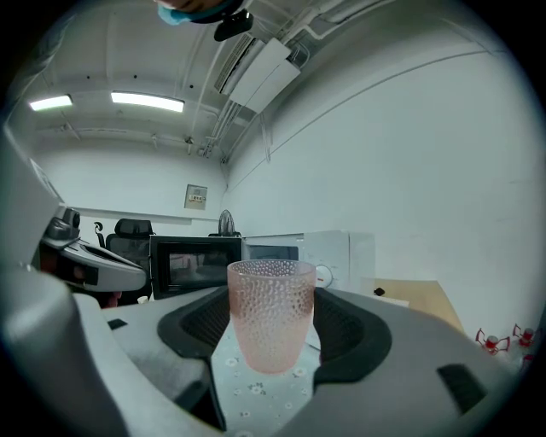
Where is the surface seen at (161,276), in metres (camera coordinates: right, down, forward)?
(-0.393, 0.190, 0.347)

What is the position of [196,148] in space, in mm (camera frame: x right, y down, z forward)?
(-1670, -1590, 2335)

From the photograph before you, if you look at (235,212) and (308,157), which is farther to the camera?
(235,212)

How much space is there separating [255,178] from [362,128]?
1.453m

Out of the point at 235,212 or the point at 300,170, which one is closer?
the point at 300,170

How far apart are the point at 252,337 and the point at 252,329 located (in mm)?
10

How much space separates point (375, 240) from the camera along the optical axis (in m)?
0.647

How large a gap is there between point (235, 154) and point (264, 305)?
3.082 m

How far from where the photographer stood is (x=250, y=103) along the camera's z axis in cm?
138.2

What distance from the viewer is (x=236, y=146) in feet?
8.063

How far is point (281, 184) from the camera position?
137.4 cm

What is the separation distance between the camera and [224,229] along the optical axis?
1.681m

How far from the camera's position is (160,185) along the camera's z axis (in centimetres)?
200.0

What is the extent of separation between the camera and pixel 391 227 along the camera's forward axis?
1.911 ft

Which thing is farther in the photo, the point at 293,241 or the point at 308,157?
the point at 308,157

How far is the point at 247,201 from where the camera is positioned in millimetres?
1947

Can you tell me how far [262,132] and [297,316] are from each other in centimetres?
226.0
